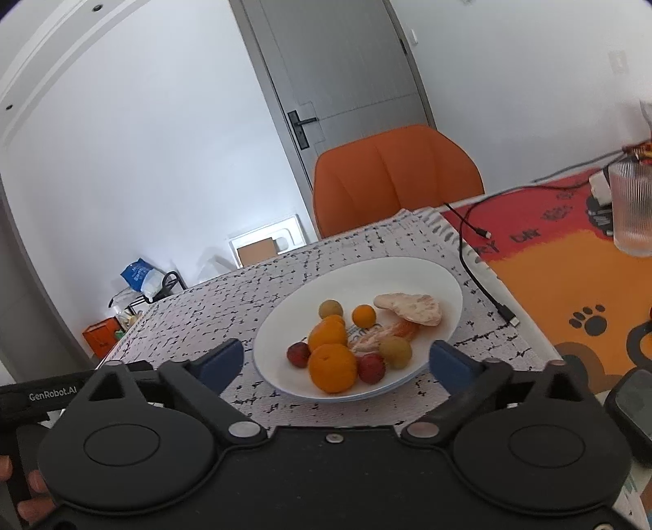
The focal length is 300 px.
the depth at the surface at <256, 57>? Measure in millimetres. It's 1389 millimetres away.
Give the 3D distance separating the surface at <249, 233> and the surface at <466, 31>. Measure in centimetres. ~160.0 centimetres
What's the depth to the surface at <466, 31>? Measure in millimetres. 808 millimetres or so.
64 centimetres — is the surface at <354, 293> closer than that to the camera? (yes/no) yes
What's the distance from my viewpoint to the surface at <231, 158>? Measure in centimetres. Around 164.6 centimetres.
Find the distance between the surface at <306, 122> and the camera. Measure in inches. Roughly 62.0 inches.
